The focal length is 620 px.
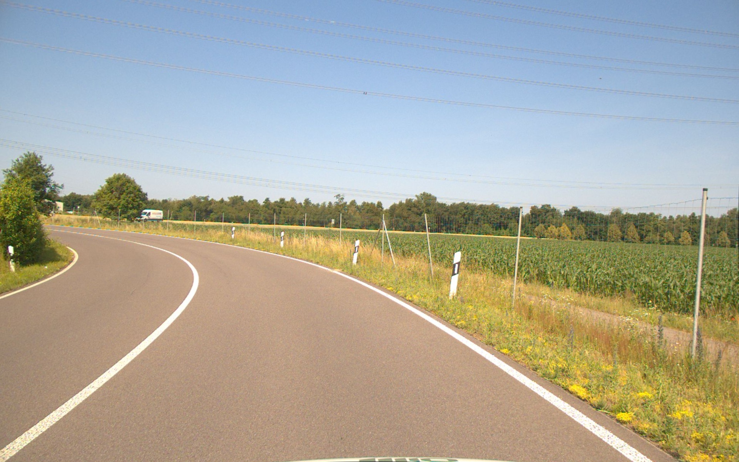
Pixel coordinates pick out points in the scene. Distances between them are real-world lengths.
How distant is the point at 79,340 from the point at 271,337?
9.04 feet

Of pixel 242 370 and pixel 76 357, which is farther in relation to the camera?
pixel 76 357

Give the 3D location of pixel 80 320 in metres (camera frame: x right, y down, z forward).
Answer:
(-5.12, 1.54, 10.77)

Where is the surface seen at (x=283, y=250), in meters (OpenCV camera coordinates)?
(-4.47, 1.05, 29.99)

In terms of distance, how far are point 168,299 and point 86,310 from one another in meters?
1.87

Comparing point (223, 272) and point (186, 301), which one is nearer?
point (186, 301)

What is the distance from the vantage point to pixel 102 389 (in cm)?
607

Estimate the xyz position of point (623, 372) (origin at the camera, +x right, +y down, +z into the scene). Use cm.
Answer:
(254, 142, 637)

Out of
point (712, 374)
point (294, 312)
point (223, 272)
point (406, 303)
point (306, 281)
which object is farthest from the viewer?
point (223, 272)

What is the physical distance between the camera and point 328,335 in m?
8.85

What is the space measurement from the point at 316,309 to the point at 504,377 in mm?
5823

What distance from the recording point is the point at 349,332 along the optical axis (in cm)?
903

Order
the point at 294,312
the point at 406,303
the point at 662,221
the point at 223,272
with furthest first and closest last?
the point at 223,272, the point at 406,303, the point at 294,312, the point at 662,221

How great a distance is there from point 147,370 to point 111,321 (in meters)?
4.12

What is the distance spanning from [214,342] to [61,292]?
9122 millimetres

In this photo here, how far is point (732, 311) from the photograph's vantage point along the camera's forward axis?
1472cm

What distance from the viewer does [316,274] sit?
19344 millimetres

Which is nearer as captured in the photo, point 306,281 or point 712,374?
point 712,374

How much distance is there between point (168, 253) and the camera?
3113 cm

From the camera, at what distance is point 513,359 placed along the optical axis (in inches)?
283

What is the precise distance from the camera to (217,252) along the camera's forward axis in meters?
32.1

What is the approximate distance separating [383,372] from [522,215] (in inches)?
243

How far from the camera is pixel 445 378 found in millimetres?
6302
